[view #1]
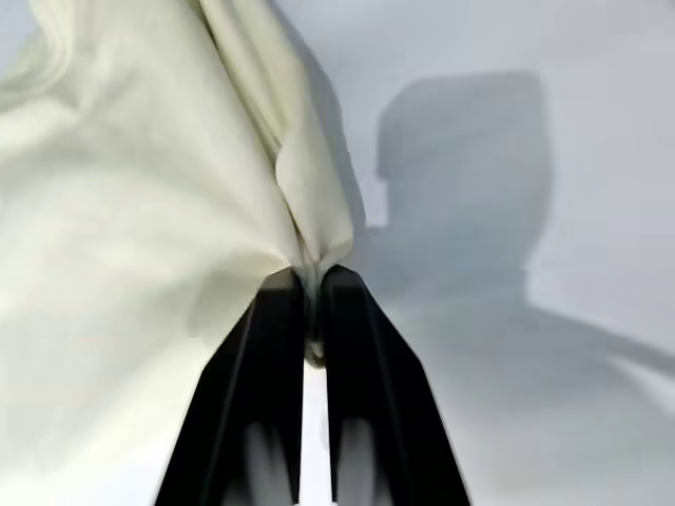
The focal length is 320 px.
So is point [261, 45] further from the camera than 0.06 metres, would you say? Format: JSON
{"estimate": true}
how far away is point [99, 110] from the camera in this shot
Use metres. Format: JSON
{"estimate_m": 0.133}
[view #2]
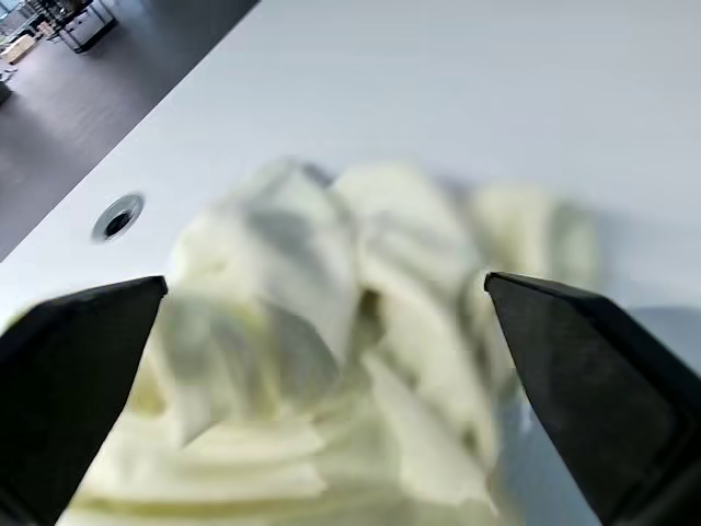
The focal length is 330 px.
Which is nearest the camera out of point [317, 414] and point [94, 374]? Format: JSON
{"estimate": "point [94, 374]"}
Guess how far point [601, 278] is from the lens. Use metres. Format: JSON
{"estimate_m": 0.134}
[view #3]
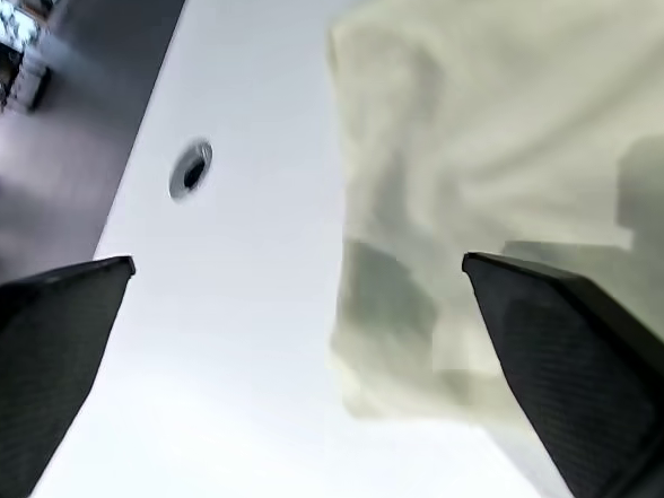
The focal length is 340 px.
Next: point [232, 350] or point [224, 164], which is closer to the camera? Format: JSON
{"estimate": "point [232, 350]"}
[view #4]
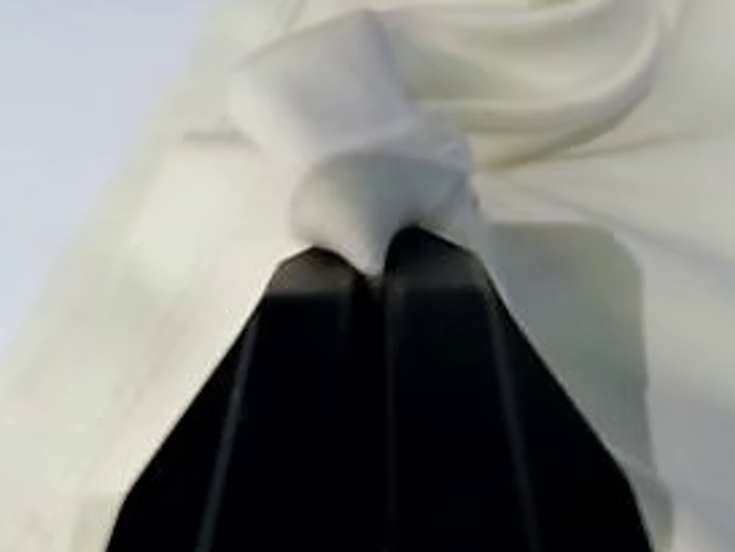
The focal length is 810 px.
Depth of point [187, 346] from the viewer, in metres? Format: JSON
{"estimate_m": 0.143}
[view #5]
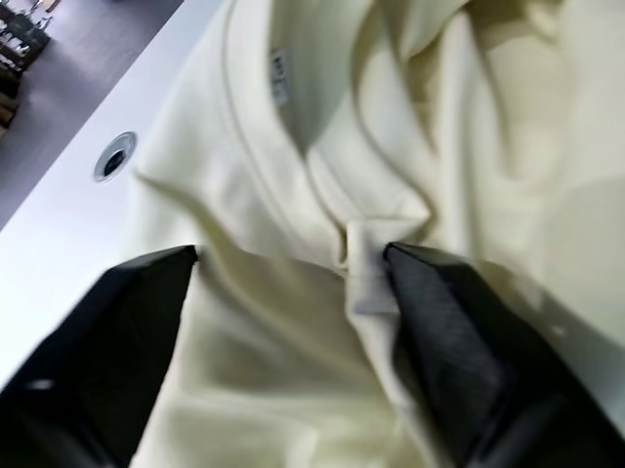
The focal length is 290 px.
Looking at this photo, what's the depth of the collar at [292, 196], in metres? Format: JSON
{"estimate_m": 0.098}
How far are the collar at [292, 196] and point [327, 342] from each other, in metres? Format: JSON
{"estimate_m": 0.048}
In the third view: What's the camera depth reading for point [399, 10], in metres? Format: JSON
{"estimate_m": 0.219}
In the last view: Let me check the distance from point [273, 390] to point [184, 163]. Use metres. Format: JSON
{"estimate_m": 0.080}
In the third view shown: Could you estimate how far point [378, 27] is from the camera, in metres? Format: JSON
{"estimate_m": 0.226}
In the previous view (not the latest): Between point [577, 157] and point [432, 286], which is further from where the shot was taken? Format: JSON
{"estimate": "point [577, 157]"}
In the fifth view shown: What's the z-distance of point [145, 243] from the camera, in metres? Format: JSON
{"estimate_m": 0.104}
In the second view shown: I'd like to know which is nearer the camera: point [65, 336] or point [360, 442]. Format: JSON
{"estimate": "point [65, 336]"}
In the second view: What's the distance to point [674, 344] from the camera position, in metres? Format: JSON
{"estimate_m": 0.114}
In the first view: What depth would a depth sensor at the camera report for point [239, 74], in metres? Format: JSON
{"estimate_m": 0.107}
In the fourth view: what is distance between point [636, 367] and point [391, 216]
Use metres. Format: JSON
{"estimate_m": 0.071}
